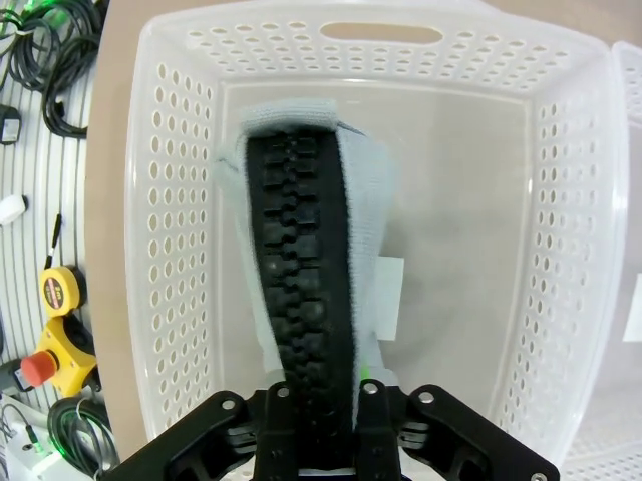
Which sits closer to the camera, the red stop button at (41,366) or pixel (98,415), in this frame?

The red stop button at (41,366).

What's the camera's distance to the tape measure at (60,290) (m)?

0.352 metres.

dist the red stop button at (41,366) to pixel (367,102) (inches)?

17.1 inches.

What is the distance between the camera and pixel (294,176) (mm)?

81 millimetres.

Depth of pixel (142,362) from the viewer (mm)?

155 millimetres.

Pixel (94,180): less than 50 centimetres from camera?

Yes.

